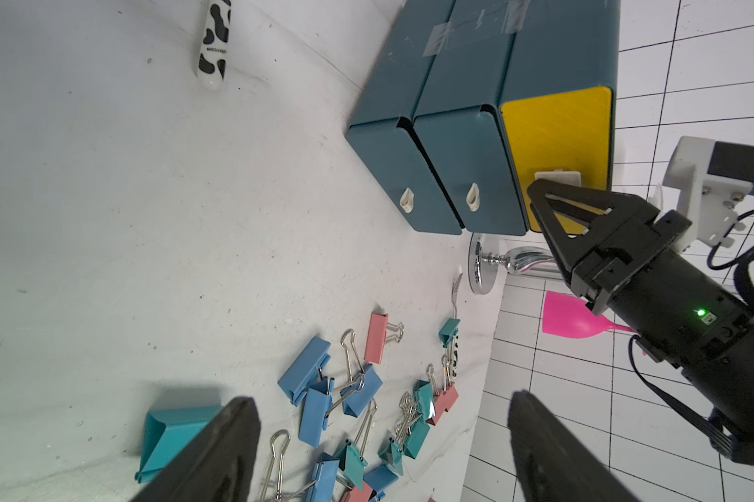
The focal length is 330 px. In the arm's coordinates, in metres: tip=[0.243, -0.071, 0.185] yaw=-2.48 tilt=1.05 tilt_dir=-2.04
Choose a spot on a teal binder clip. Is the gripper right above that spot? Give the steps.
Teal binder clip: pixel (171, 428)
Spot straight below the gripper: (121, 302)
Gap right in the picture ≈ 0.012 m
Gap up in the picture ≈ -0.070 m
Picture right, in the arm's axes = (cos(yaw), sin(yaw)) = (cos(-2.48), sin(-2.48)) = (-0.789, -0.614)
Picture up, in the arm's axes = (-sin(yaw), cos(yaw)) = (0.614, -0.789)
Move = gap right * picture right + gap up * picture up = 0.012 * (-0.789, -0.614) + (-0.070) * (0.614, -0.789) = (-0.052, 0.048) m
New position = tip + move = (0.243, -0.071) + (-0.052, 0.048) = (0.191, -0.023) m
Distance to move = sqrt((-0.052)^2 + 0.048^2) = 0.071 m
Lined up (within 0.02 m)? 0.071 >= 0.02, so no
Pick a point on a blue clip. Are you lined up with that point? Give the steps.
Blue clip: pixel (301, 375)
Spot straight below the gripper: (121, 302)
Gap right in the picture ≈ 0.118 m
Gap up in the picture ≈ -0.091 m
Picture right, in the arm's axes = (cos(yaw), sin(yaw)) = (cos(-2.48), sin(-2.48)) = (-0.789, -0.614)
Picture up, in the arm's axes = (-sin(yaw), cos(yaw)) = (0.614, -0.789)
Move = gap right * picture right + gap up * picture up = 0.118 * (-0.789, -0.614) + (-0.091) * (0.614, -0.789) = (-0.149, -0.001) m
New position = tip + move = (0.243, -0.071) + (-0.149, -0.001) = (0.094, -0.072) m
Distance to move = sqrt((-0.149)^2 + (-0.001)^2) = 0.149 m
Lined up (within 0.02 m)? 0.149 >= 0.02, so no
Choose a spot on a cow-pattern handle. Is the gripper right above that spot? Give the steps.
Cow-pattern handle: pixel (213, 52)
Spot straight below the gripper: (121, 302)
Gap right in the picture ≈ 0.053 m
Gap up in the picture ≈ 0.141 m
Picture right, in the arm's axes = (cos(yaw), sin(yaw)) = (cos(-2.48), sin(-2.48)) = (-0.789, -0.614)
Picture up, in the arm's axes = (-sin(yaw), cos(yaw)) = (0.614, -0.789)
Move = gap right * picture right + gap up * picture up = 0.053 * (-0.789, -0.614) + 0.141 * (0.614, -0.789) = (0.045, -0.144) m
New position = tip + move = (0.243, -0.071) + (0.045, -0.144) = (0.288, -0.215) m
Distance to move = sqrt(0.045^2 + (-0.144)^2) = 0.151 m
Lined up (within 0.02 m)? 0.151 >= 0.02, so no
